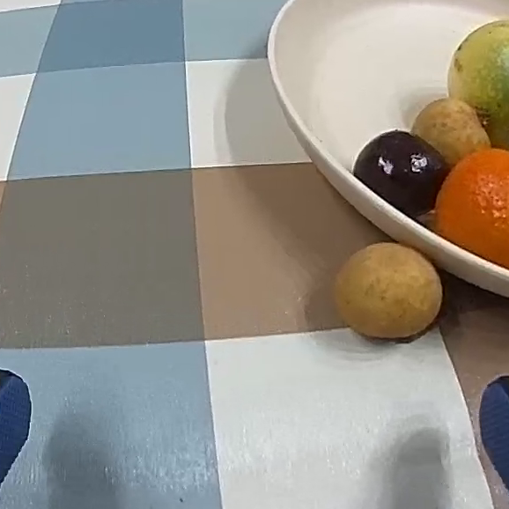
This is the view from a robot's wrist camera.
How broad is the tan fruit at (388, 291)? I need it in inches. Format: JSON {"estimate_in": 1.3}
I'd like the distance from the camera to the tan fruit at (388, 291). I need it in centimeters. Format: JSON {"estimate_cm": 14.6}
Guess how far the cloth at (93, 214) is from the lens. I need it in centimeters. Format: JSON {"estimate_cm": 18.9}
